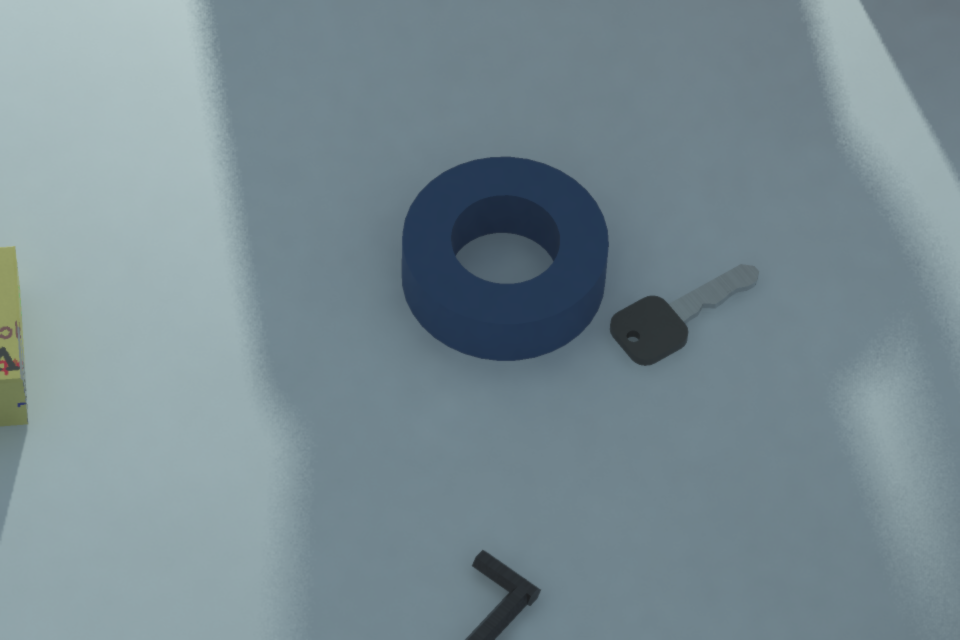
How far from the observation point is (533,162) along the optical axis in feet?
3.953

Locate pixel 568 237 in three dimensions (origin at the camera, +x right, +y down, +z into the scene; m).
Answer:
(0.026, -0.024, 1.190)

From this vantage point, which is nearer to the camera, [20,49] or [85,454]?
[85,454]

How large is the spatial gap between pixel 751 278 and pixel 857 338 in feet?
0.119

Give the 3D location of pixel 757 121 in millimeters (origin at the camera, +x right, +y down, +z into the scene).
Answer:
(85, -61, 1240)

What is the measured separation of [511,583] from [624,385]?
79 mm

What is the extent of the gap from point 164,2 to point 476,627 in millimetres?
244

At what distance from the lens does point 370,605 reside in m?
1.139

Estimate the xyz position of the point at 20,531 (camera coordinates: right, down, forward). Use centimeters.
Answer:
(-13.0, 6.0, 114.9)

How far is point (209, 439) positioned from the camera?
116.9cm

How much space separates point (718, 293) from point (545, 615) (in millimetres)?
121

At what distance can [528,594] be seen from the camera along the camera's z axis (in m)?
1.136

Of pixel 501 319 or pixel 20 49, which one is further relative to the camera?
pixel 20 49

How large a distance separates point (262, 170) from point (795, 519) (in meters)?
0.197

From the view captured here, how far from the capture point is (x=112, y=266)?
120.2cm

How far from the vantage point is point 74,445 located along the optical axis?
1166 mm

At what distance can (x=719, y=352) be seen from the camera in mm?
1191

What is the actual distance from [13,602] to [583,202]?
206 millimetres

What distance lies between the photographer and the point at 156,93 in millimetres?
1240

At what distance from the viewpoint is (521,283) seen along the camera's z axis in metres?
1.180
